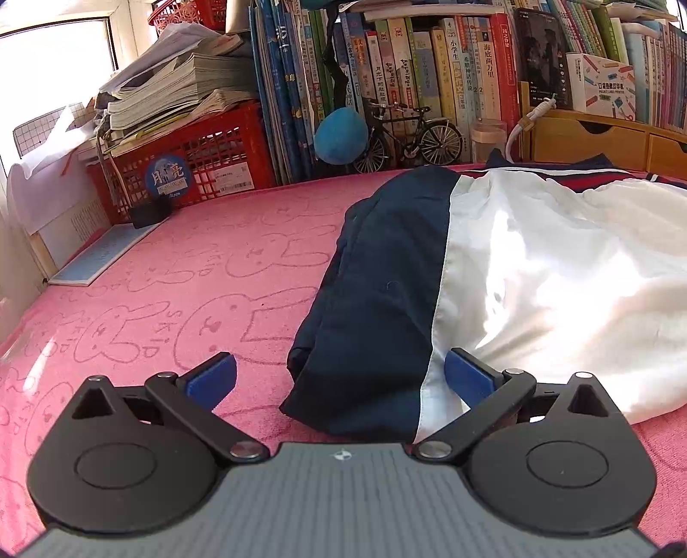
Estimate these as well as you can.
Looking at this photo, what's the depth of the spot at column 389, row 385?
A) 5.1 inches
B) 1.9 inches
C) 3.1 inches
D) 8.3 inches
A

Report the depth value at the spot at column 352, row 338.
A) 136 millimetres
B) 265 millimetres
A

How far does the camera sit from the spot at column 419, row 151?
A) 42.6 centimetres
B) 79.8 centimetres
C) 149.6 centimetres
A

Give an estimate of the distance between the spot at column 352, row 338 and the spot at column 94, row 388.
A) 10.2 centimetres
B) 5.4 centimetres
A

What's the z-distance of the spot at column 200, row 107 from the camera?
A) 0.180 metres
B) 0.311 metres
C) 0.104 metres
B

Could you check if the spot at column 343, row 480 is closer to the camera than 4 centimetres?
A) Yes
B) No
B

